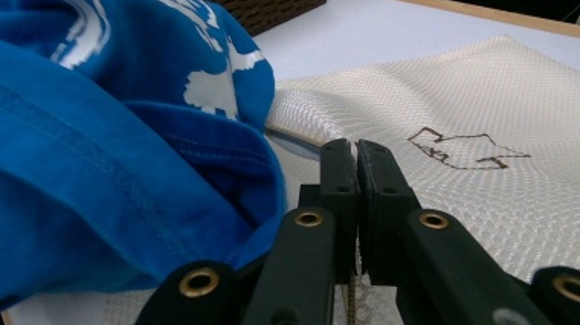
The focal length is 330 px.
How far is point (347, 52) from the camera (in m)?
0.364
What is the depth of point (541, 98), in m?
0.272
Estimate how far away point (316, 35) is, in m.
0.402
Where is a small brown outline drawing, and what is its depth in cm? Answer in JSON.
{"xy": [437, 154], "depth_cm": 23.4}
